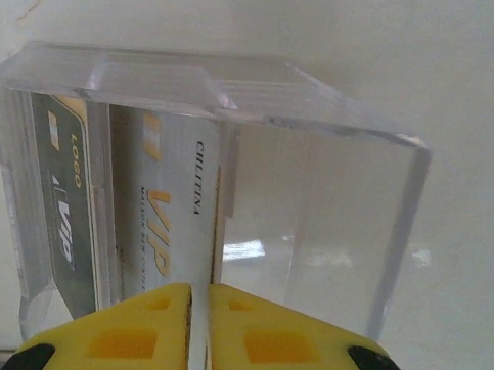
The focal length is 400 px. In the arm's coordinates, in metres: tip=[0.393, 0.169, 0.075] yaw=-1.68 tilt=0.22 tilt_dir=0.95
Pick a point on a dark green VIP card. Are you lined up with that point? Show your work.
Dark green VIP card: pixel (59, 127)
Going straight down, the gripper lands at: (205, 278)
Gap right in the picture ≈ -0.046 m
Gap up in the picture ≈ 0.032 m
Picture right, in the arm's axes = (cos(yaw), sin(yaw)) = (cos(-1.68), sin(-1.68)) = (-0.109, -0.994)
Picture up, in the arm's axes = (-sin(yaw), cos(yaw)) = (0.994, -0.109)
Move = gap right · picture right + gap up · picture up = -0.046 · (-0.109, -0.994) + 0.032 · (0.994, -0.109) = (0.037, 0.042) m
New position = tip + move = (0.393, 0.169) + (0.037, 0.042) = (0.430, 0.211) m
Distance to move = √(0.037² + 0.042²) = 0.056 m
Lined up (within 0.02 m)? 0.056 ≥ 0.02, so no
